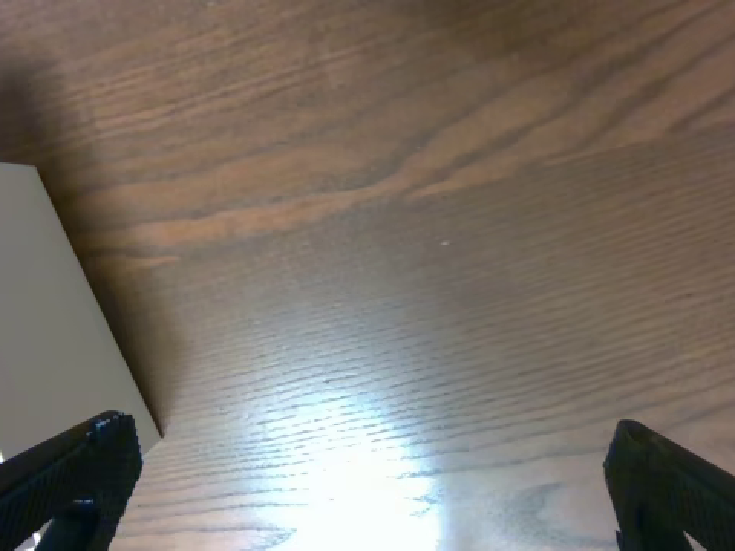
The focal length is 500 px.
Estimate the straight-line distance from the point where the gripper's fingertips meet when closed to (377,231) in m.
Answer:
0.197

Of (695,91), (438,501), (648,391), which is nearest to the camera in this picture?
(695,91)

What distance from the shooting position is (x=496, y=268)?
0.914 ft

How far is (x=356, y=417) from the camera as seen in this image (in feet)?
0.976

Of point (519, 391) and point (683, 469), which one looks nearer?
point (683, 469)

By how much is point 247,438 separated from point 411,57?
0.243m

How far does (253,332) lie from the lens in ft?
0.976

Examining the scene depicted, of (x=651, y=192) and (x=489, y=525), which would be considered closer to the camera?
(x=651, y=192)

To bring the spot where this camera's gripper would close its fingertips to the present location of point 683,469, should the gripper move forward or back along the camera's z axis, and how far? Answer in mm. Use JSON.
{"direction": "back", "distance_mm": 22}

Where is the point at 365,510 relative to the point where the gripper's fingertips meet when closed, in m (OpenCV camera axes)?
(-0.001, 0.110, 0.209)

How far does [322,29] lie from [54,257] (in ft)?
0.652

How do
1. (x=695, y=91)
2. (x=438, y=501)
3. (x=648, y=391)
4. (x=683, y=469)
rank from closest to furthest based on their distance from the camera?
(x=683, y=469) < (x=695, y=91) < (x=648, y=391) < (x=438, y=501)

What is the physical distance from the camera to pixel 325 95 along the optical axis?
0.276 m

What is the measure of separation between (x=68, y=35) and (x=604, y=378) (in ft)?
1.203

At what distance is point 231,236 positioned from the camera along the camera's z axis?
292 mm

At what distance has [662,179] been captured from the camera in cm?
26.4

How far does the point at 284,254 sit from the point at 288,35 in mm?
122

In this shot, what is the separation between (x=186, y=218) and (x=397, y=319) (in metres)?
0.138

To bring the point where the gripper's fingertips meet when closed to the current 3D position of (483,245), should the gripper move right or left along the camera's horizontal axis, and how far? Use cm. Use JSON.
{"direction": "right", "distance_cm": 6.5}

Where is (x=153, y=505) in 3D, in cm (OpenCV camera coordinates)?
(-13.8, 14.9, 31.8)

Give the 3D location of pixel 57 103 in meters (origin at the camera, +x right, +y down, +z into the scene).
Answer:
(-0.184, -0.102, 0.292)

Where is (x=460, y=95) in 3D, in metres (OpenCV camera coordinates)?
(0.050, -0.098, 0.269)

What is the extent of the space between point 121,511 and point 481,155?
23.7 cm

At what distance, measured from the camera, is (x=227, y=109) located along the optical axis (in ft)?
0.927

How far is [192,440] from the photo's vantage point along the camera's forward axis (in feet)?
1.017

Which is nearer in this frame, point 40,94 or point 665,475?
point 665,475

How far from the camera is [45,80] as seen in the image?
11.45 inches
